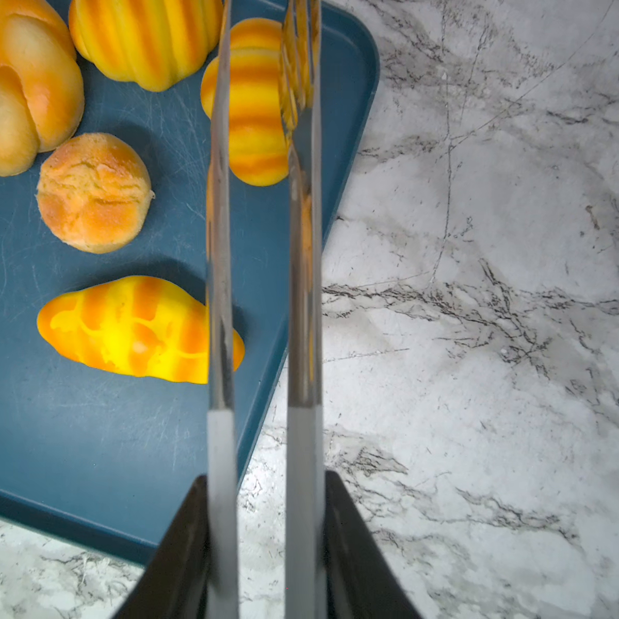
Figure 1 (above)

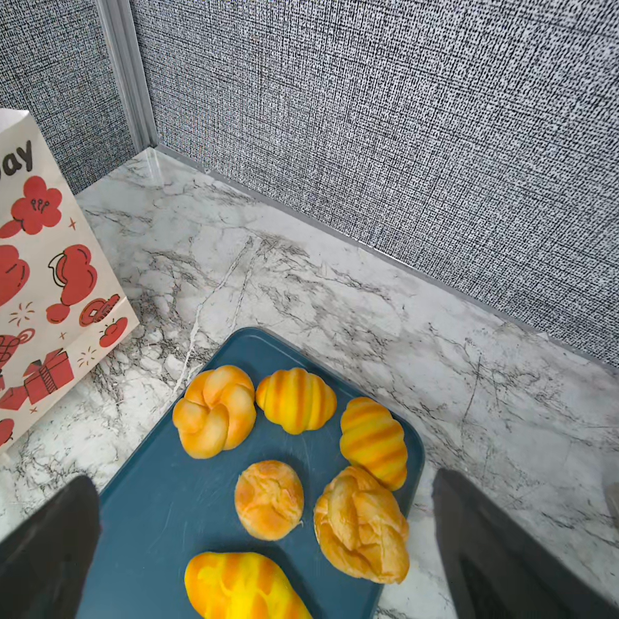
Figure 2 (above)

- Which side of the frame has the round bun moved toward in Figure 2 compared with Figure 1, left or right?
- Right
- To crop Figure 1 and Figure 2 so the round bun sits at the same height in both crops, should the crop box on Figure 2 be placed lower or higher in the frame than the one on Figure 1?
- Lower
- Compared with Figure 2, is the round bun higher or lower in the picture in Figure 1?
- Higher
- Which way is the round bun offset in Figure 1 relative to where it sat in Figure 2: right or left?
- Left
